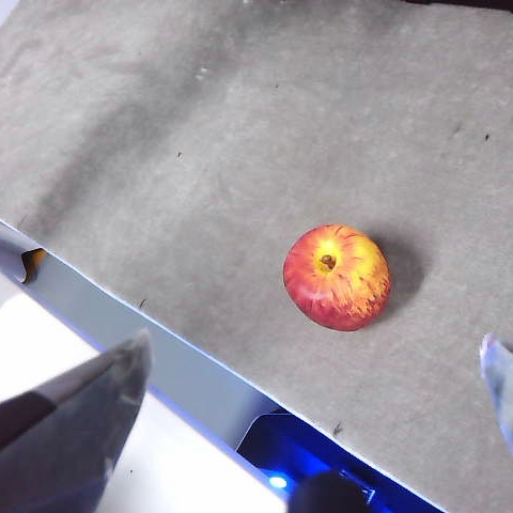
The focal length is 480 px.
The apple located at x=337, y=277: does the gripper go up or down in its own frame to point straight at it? Down
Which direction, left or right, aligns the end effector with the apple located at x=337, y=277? Right
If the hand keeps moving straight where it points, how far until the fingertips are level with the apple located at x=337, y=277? Around 171 mm
